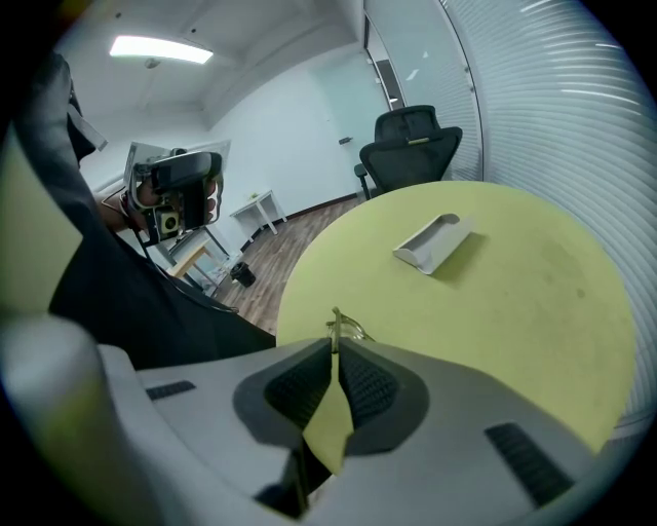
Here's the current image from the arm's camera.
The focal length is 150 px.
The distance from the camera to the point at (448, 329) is 6.5 in.
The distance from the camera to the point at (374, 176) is 29.1 in.
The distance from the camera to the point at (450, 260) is 9.4 in.
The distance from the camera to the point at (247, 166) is 92.4 in.
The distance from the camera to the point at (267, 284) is 64.6 in.
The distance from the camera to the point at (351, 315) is 9.4 in.
